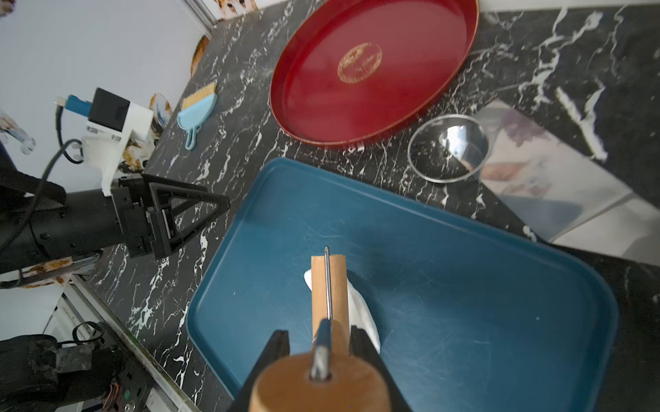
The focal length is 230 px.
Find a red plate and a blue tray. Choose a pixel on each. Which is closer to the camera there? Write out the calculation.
Red plate: at (372, 57), depth ≈ 35.1 cm
Blue tray: at (496, 315), depth ≈ 19.2 cm
Depths: 19.2 < 35.1
Answer: blue tray
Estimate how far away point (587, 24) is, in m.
0.237
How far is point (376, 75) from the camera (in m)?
0.336
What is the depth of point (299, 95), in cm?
40.1
